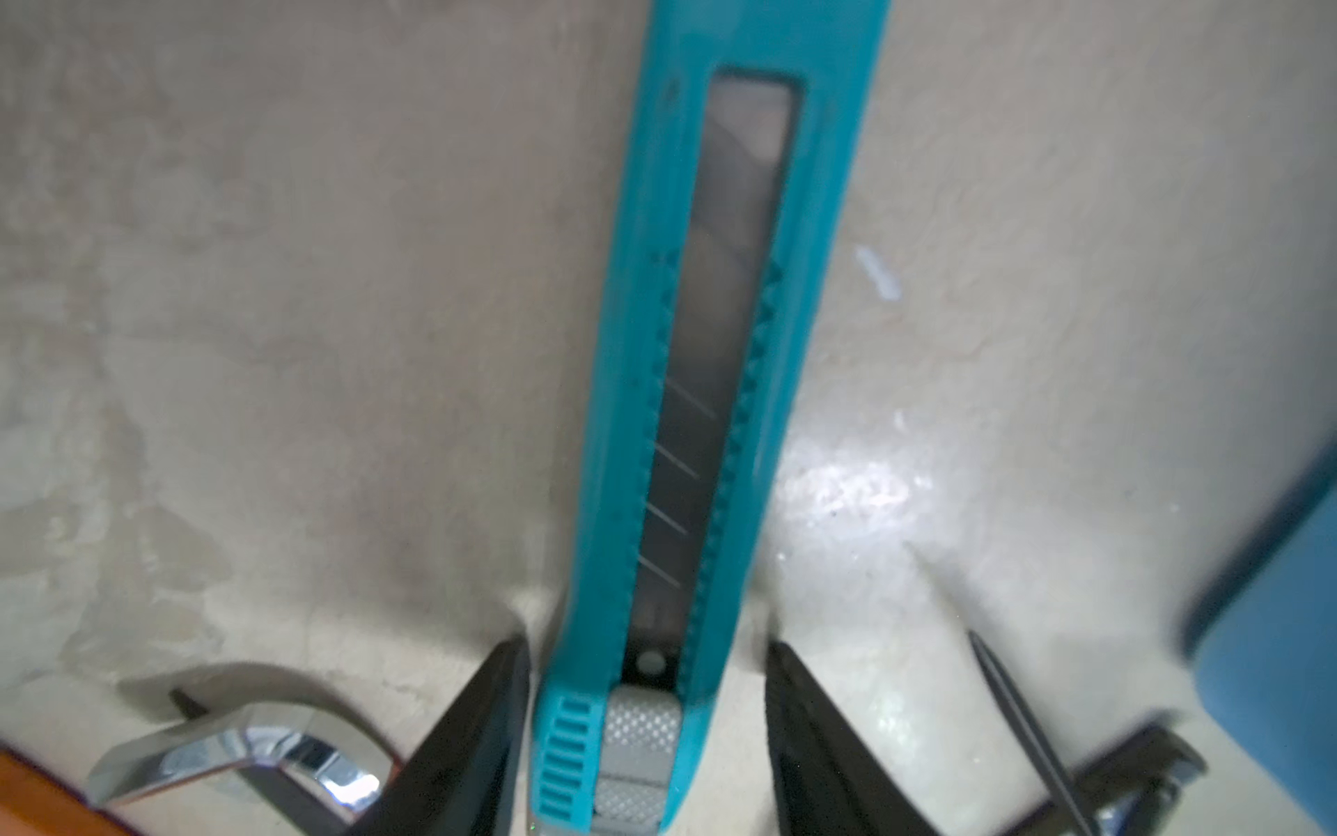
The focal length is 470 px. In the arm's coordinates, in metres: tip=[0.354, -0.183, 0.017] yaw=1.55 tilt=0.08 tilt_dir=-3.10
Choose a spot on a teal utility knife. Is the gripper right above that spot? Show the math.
Teal utility knife: at (629, 363)
Going straight down, the gripper lands at: (638, 674)
Error right in the image ≈ -0.001 m
Error up in the image ≈ 0.063 m
Image right, in the arm's axes = (cos(yaw), sin(yaw)) = (cos(1.55), sin(1.55)) = (0.021, 1.000)
Image up, in the arm's axes = (-sin(yaw), cos(yaw)) = (-1.000, 0.021)
Move = error right · image right + error up · image up = -0.001 · (0.021, 1.000) + 0.063 · (-1.000, 0.021) = (-0.063, 0.000) m
Goal = tip + move = (0.354, -0.183) + (-0.063, 0.000) = (0.291, -0.183) m
Distance to move = √((-0.063)² + 0.000²) = 0.063 m
Lined up (within 0.02 m)? 0.063 ≥ 0.02, so no
